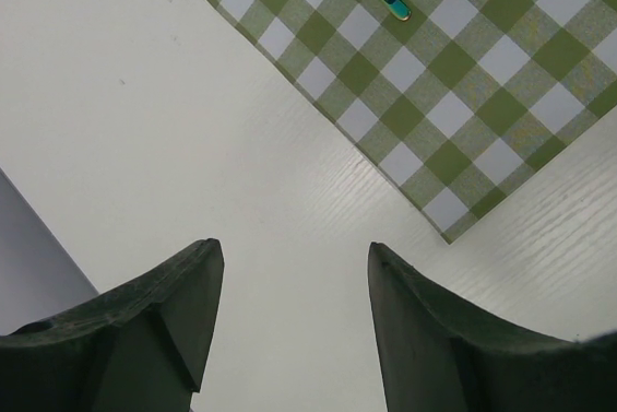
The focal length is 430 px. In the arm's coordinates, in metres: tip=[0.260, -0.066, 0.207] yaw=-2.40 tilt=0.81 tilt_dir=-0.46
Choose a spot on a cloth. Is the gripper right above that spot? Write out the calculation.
Cloth: pixel (523, 43)
Going straight down, the gripper lands at: (394, 187)
Gap right in the image ≈ 0.084 m
Gap up in the image ≈ 0.102 m
Image right, in the arm's axes = (cos(yaw), sin(yaw)) = (cos(-2.40), sin(-2.40)) = (-0.737, -0.675)
Image up, in the arm's axes = (-sin(yaw), cos(yaw)) = (0.675, -0.737)
Move = gap right × image right + gap up × image up = 0.084 × (-0.737, -0.675) + 0.102 × (0.675, -0.737) = (0.007, -0.132) m
Goal = tip + move = (0.260, -0.066) + (0.007, -0.132) = (0.267, -0.198) m
Distance to move = √(0.007² + (-0.132)²) = 0.132 m
Lined up (within 0.02 m)? 0.132 ≥ 0.02, so no
